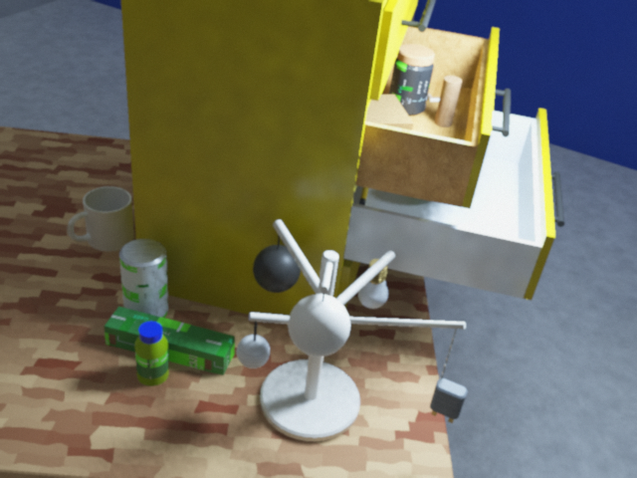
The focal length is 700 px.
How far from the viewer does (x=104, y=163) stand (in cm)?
142.8

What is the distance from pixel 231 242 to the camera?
103.9cm

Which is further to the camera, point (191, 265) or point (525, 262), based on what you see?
point (191, 265)

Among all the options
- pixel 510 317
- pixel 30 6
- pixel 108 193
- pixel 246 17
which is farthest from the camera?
pixel 30 6

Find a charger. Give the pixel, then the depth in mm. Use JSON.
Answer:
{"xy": [448, 399], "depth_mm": 848}

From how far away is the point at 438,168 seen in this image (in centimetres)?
91.3

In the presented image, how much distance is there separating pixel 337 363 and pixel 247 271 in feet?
0.638

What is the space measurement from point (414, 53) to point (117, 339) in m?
0.620

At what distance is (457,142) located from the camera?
0.886 metres

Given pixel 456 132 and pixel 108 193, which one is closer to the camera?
pixel 456 132

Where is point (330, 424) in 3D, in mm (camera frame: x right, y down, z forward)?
(17, 248, 939)

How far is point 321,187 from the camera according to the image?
37.35 inches

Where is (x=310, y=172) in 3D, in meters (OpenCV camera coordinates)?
(-0.011, -0.088, 0.940)

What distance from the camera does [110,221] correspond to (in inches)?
46.08

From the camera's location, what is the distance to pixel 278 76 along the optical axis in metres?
0.871

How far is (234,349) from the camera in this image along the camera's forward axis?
1.035m

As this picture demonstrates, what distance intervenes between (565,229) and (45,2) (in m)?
3.650

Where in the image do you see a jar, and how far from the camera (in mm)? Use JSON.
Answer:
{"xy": [412, 77], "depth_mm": 1092}

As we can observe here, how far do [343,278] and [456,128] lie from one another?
0.997 feet
